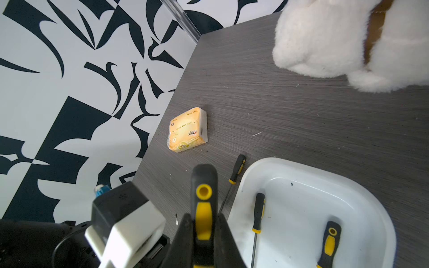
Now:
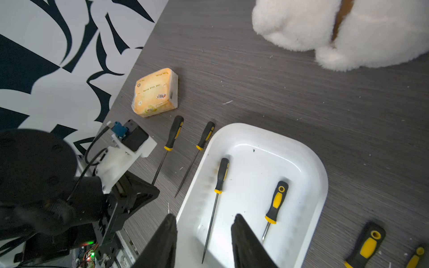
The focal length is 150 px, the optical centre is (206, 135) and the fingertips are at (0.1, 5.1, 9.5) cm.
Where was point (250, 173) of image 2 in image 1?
[291, 210]
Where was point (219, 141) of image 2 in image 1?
[252, 176]
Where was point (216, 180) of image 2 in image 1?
[253, 218]
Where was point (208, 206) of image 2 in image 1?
[247, 247]
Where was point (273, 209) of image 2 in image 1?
[326, 256]
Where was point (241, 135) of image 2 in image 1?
[275, 169]
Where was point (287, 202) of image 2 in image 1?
[343, 247]
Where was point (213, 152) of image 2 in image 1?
[248, 187]
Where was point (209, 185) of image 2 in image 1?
[245, 223]
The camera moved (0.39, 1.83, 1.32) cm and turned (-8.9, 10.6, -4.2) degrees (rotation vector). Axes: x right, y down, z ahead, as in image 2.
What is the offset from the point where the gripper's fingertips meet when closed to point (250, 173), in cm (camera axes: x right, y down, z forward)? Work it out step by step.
In image 1: (291, 210)
Lens distortion: small, but non-square pixels can throw off triangulation
Estimated depth ≈ 26.9 cm
Right of the camera ≈ 7.9 cm
Down from the camera ≈ 6.4 cm
Offset = (right, down, depth) - fingertips = (7.9, 6.4, 26.9) - (0.1, 5.1, 9.5) = (7.8, 1.3, 17.4) cm
Between the fingers? no
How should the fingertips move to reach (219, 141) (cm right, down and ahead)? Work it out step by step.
In image 1: (252, 176)
Lens distortion: small, but non-square pixels can throw off triangulation
Estimated depth ≈ 26.1 cm
Right of the camera = (x - centre x) * depth / focal length = (219 - 206) * 26.1 / 150 = 2.3 cm
Down from the camera = (y - centre y) * depth / focal length = (141 - 135) * 26.1 / 150 = 1.0 cm
Offset = (right, down, depth) - fingertips = (2.3, 1.0, 26.1) - (0.1, 5.1, 9.5) = (2.2, -4.1, 16.6) cm
Between the fingers? no
